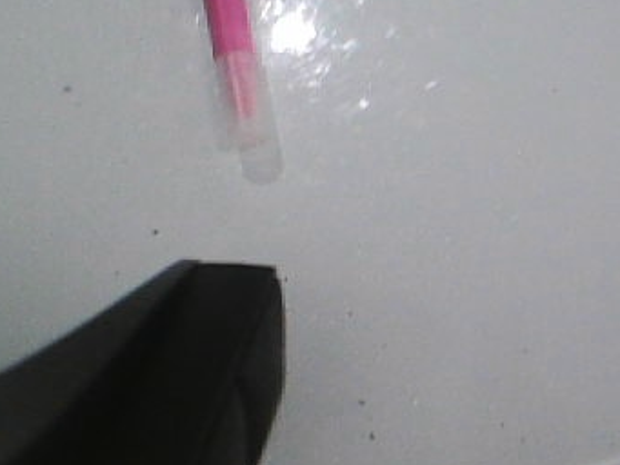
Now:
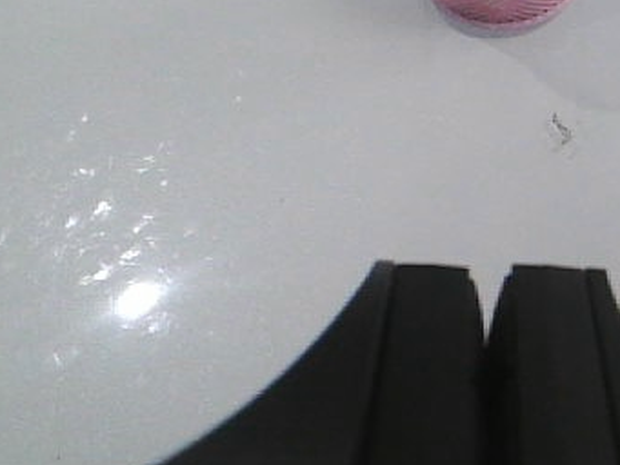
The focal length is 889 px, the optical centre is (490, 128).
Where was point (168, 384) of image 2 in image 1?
[404, 244]
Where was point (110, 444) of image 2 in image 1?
[337, 284]
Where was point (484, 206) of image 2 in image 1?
out of view
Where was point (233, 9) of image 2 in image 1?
out of view
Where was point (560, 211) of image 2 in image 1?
out of view
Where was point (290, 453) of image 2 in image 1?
on the gripper
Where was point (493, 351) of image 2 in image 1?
on the gripper
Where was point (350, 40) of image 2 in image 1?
out of view
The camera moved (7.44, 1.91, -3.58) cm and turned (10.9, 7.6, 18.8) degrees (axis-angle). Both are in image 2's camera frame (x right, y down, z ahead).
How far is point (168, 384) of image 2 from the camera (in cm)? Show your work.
Same point in image 1: (404, 244)
Lens distortion: small
Corrected for the turn = (404, 244) rotated by (-10.9, -7.6, -18.8) degrees = (352, 467)
Shift in x = 352 - 168 = 184 px
Pixels from centre = 352 - 490 = -138 px
Depth = (focal length × move right - pixels from centre × move ahead) / shift = (889 × 7.44 - (-138) × (-3.58)) / 184 = (6614.16 - 494.04) / 184 = 6120.12 / 184 = 33.3 cm
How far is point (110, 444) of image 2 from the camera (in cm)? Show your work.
Same point in image 1: (337, 284)
Lens distortion: small
Corrected for the turn = (337, 284) rotated by (-10.9, -7.6, -18.8) degrees = (295, 537)
Shift in x = 295 - 110 = 185 px
Pixels from centre = 295 - 490 = -195 px
Depth = (focal length × move right - pixels from centre × move ahead) / shift = (889 × 7.44 - (-195) × (-3.58)) / 185 = (6614.16 - 698.1) / 185 = 5916.06 / 185 = 32.0 cm
